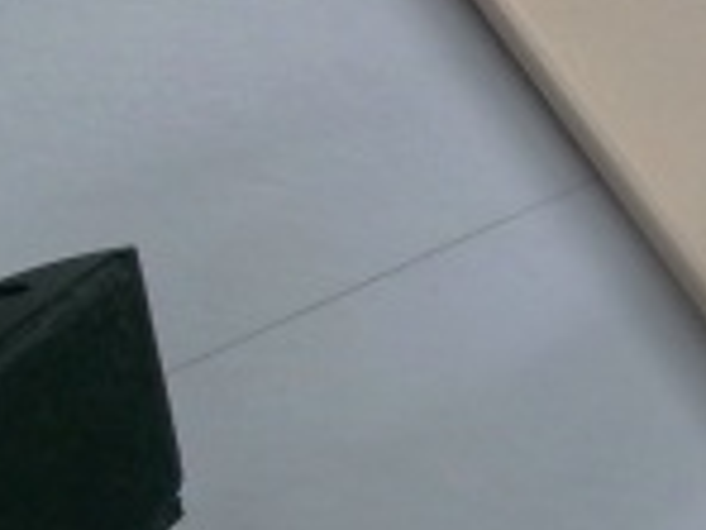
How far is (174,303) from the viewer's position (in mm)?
196

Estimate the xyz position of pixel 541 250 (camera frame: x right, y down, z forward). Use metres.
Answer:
(0.037, -0.003, 0.204)

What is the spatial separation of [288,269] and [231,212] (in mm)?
16

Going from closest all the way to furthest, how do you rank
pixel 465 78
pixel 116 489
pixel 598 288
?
1. pixel 116 489
2. pixel 598 288
3. pixel 465 78

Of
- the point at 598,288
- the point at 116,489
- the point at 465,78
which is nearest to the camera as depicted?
the point at 116,489

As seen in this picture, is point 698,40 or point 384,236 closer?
point 384,236

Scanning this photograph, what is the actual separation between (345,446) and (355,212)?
48mm

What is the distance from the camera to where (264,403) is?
0.19 metres

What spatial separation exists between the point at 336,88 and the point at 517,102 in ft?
0.12

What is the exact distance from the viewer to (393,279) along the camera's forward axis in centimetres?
20.0

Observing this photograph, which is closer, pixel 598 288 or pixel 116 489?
pixel 116 489

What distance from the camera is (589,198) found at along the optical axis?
21.1 cm

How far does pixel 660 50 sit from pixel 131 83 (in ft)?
0.36

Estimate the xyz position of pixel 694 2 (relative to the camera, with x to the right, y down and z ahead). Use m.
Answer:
(0.078, -0.061, 0.234)

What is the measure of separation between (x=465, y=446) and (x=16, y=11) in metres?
0.12

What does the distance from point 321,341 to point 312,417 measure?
15 mm

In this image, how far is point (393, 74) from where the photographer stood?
0.738ft

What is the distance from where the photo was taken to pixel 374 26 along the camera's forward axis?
9.10 inches

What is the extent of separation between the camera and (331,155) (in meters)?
0.21

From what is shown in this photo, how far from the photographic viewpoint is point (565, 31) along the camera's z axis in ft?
0.75

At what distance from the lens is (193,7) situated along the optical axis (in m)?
0.23

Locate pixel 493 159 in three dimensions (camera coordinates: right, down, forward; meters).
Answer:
(0.029, -0.021, 0.215)
